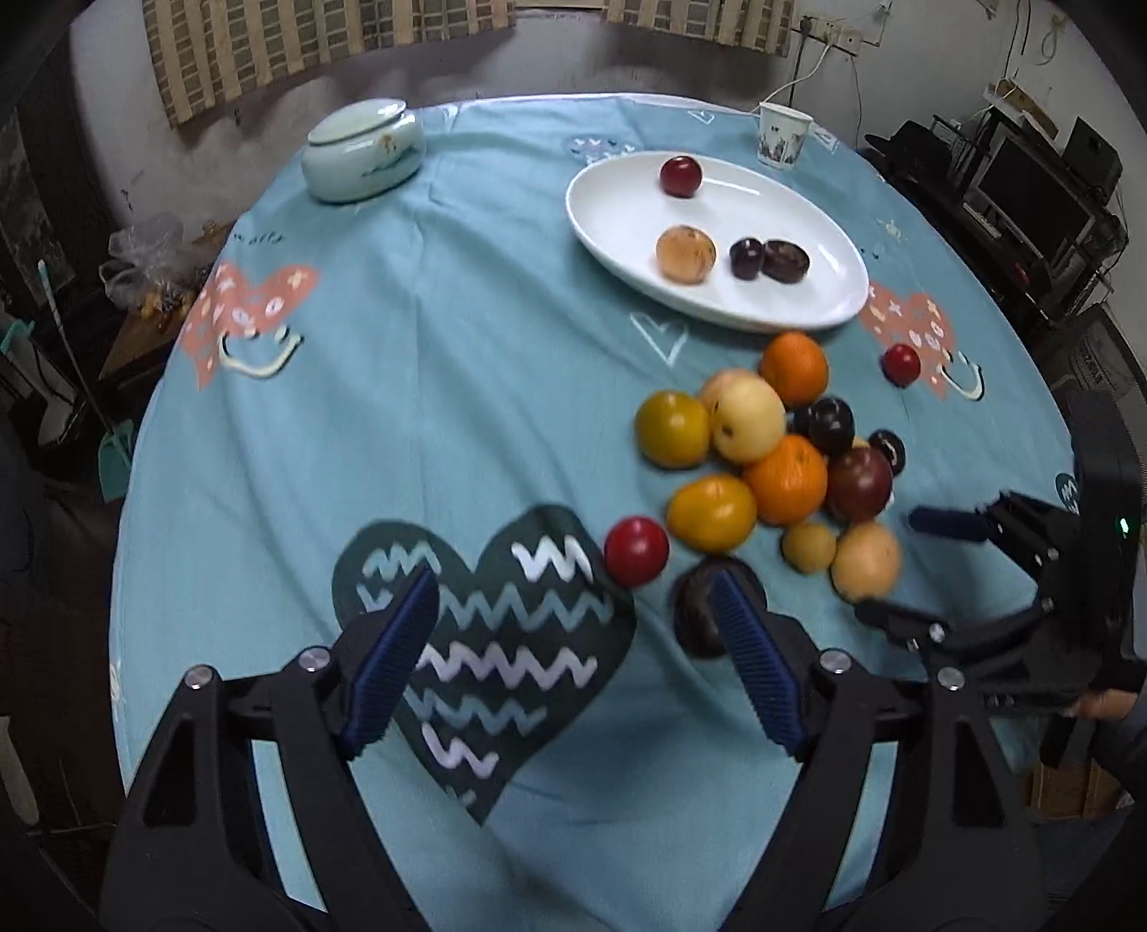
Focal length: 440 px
[INFO] the red tomato at x=635, y=550 depth from viewpoint (centimetres): 18
[INFO] the pale green lidded jar at x=361, y=148 distance from viewpoint (centimetres): 30
[INFO] true width of the red tomato at x=635, y=550 (centimetres): 3
[INFO] the white oval plate at x=624, y=208 depth (centimetres): 33
[INFO] depth to the paper cup at x=783, y=135 (centimetres): 39
